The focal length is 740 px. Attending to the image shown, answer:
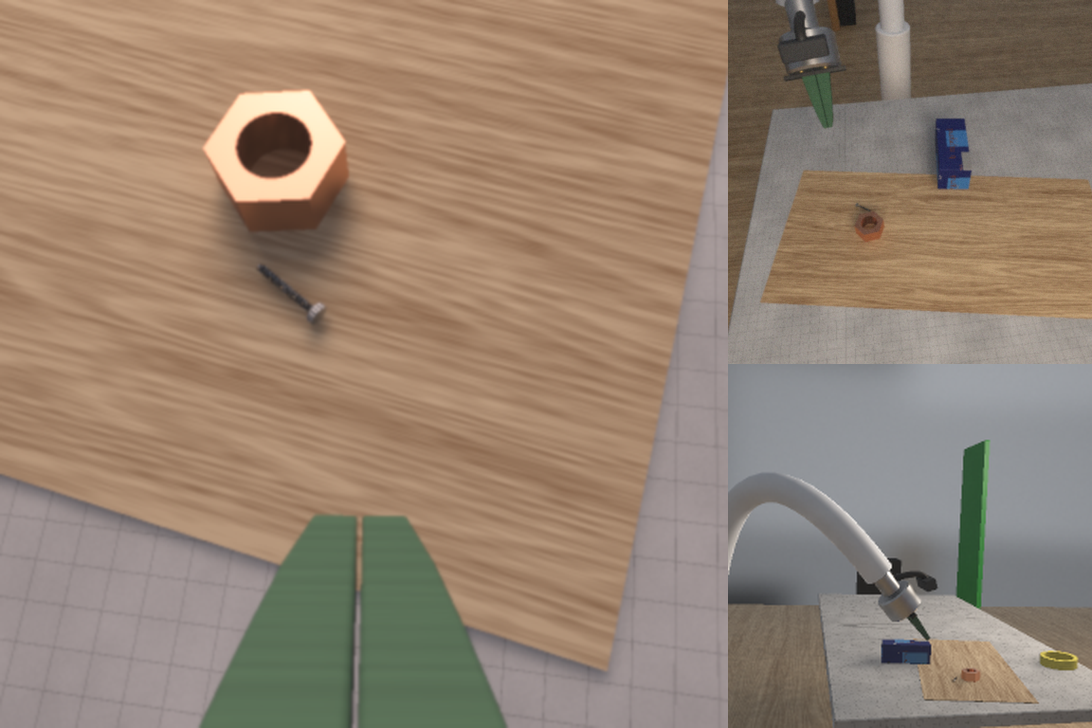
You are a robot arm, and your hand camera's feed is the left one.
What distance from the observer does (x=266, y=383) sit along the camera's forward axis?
229 millimetres

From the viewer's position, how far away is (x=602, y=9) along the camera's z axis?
0.867ft

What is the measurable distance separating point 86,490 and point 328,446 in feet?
0.243

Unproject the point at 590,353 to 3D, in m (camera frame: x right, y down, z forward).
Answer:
(0.069, -0.003, 0.227)

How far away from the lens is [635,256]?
0.773ft

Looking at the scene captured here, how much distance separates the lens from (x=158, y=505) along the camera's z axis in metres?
0.220

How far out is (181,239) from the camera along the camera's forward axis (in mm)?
245

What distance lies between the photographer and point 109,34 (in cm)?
27.2

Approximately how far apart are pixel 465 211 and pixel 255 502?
11.5cm

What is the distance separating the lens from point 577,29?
262 mm

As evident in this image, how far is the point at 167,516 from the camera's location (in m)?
0.219

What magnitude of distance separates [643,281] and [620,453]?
56 millimetres

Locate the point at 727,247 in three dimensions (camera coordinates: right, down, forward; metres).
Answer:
(0.116, -0.037, 0.237)

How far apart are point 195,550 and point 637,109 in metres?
0.203

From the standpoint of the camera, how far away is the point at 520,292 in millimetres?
234

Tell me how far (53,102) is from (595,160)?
190 mm

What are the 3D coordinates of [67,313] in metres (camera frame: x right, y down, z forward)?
(-0.096, -0.016, 0.239)
